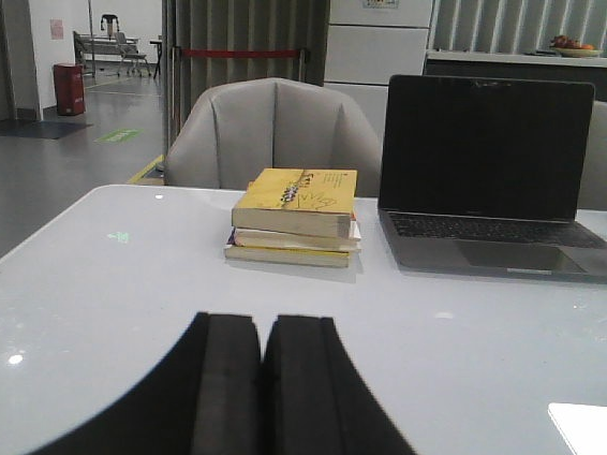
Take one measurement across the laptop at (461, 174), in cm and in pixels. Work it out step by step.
Physical size ≈ 29.2 cm
Endpoints: (382, 171), (579, 180)
Size in the image = sqrt((579 - 382)^2 + (180 - 171)^2) = 197 px
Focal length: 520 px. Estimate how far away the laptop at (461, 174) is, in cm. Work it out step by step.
Distance = focal length * physical size / size in the image = 520 * 29.2 / 197 = 77.1 cm
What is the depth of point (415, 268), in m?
0.642
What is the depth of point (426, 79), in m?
0.778
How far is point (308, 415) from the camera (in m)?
0.080
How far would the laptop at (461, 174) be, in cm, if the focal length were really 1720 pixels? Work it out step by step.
Distance = focal length * physical size / size in the image = 1720 * 29.2 / 197 = 254.9 cm
